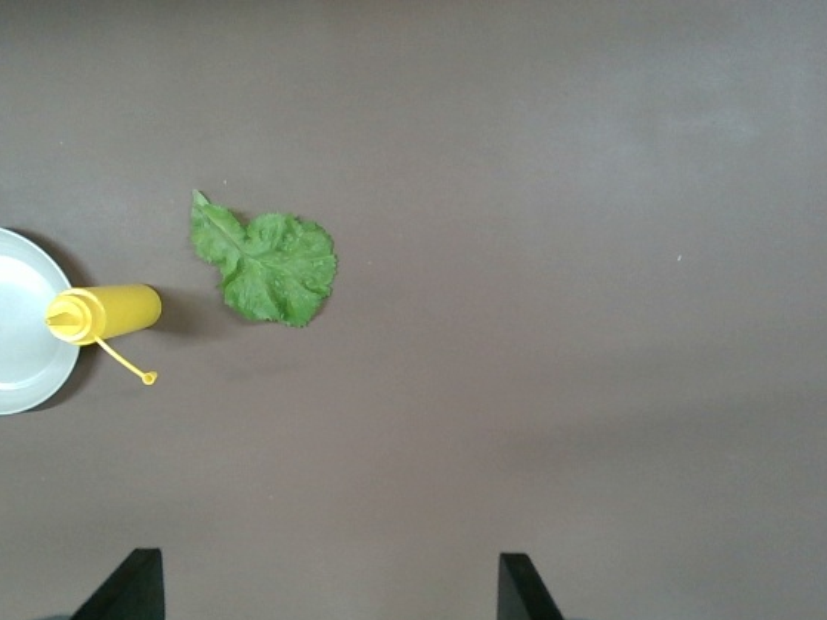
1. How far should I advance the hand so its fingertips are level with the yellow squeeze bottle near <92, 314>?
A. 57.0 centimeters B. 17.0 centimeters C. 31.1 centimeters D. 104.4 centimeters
C.
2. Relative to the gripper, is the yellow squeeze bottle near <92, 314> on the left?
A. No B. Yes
B.
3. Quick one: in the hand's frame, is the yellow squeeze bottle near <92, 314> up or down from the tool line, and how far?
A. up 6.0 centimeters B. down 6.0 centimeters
A.
